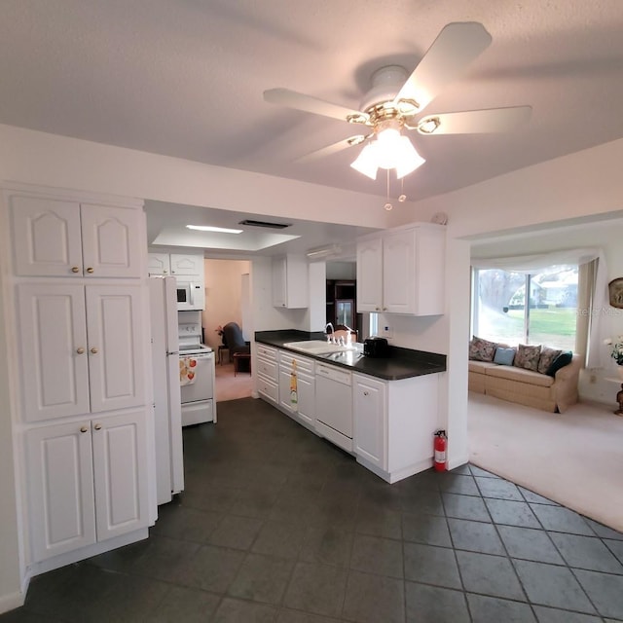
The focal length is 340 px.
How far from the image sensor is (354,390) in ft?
10.0

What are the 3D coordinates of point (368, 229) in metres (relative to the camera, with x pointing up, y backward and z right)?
(0.78, -3.18, 0.54)

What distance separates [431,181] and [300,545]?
2.76 metres

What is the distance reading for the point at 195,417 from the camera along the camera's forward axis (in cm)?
405

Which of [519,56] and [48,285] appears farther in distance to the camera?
[48,285]

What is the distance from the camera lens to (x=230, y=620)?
64.4 inches

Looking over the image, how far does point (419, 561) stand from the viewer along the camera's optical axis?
1979mm

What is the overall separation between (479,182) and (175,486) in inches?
134

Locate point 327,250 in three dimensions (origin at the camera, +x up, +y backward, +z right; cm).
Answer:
(73, -406, 19)

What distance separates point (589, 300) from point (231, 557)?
17.4ft

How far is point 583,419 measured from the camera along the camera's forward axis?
4.10 metres

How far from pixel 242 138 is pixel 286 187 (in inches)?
28.9

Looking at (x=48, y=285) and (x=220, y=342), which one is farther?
(x=220, y=342)

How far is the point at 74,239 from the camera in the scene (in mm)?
1917

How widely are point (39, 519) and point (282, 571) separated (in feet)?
4.58

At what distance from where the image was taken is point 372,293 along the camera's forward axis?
333 centimetres

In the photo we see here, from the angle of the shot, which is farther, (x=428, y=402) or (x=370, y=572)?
(x=428, y=402)

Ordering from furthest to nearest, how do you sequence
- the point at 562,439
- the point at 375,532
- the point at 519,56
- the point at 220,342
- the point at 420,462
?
the point at 220,342 > the point at 562,439 > the point at 420,462 > the point at 375,532 > the point at 519,56

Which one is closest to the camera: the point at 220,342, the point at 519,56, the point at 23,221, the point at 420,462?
the point at 519,56

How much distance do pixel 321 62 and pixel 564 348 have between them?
5456 mm

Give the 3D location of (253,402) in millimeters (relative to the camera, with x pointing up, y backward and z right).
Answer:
(-1325, -4906, -843)

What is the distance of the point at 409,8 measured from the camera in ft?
3.51

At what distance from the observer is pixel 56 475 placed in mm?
1920
